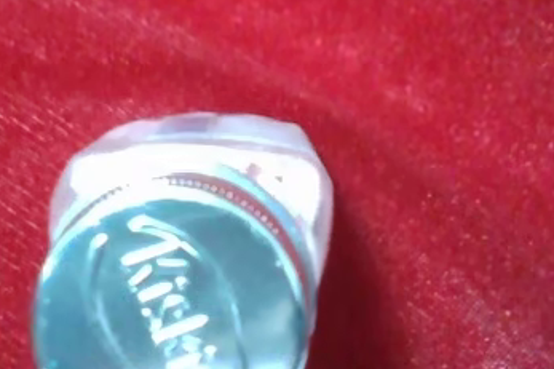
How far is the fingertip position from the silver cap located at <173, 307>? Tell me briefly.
Roughly 16 mm.

